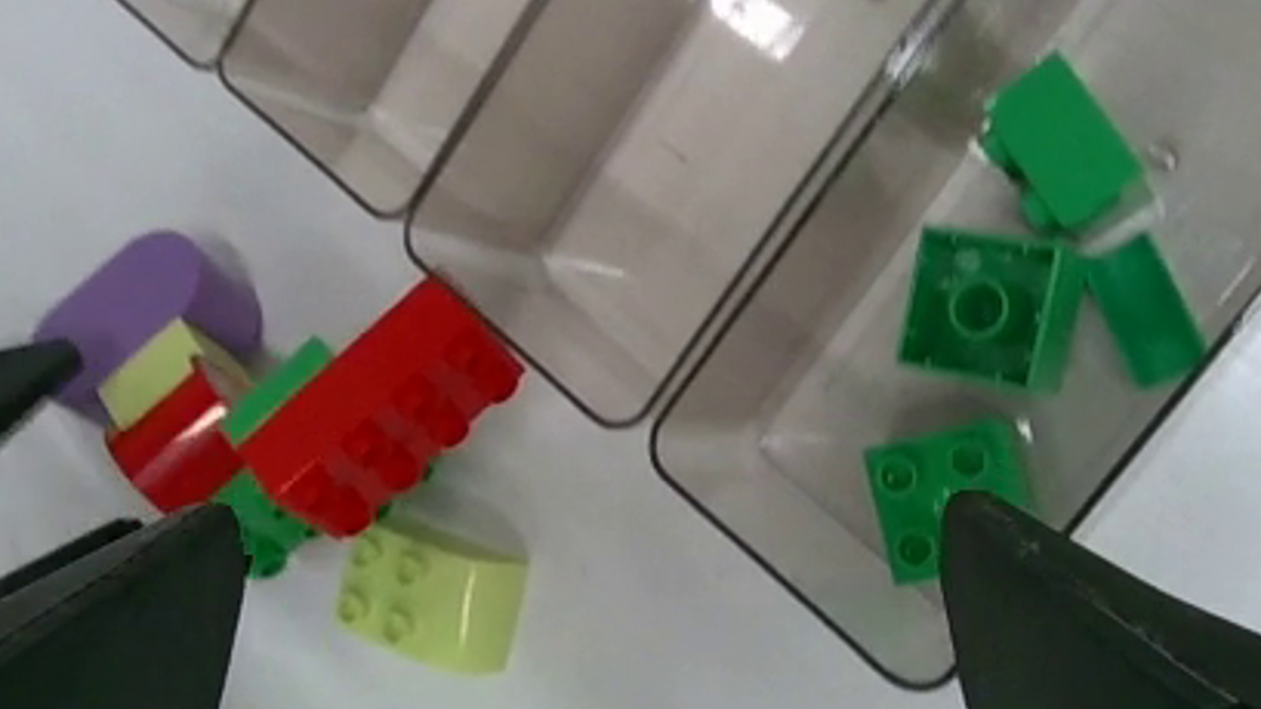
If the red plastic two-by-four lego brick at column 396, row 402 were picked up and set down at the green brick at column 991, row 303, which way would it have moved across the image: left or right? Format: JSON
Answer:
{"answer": "right"}
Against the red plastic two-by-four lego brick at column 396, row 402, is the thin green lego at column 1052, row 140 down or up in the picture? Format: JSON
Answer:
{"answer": "up"}
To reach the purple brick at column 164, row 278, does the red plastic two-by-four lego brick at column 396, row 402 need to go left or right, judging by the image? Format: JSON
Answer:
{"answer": "left"}
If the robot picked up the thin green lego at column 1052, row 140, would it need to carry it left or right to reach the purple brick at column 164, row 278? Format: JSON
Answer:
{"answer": "left"}
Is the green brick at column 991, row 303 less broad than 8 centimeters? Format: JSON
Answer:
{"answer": true}
